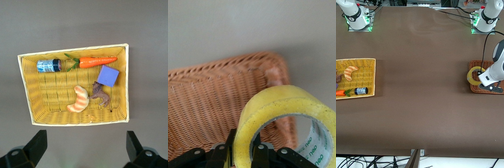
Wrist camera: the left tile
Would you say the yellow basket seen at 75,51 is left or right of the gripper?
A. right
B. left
B.
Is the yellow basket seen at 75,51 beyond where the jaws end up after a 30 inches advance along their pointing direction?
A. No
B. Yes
A.
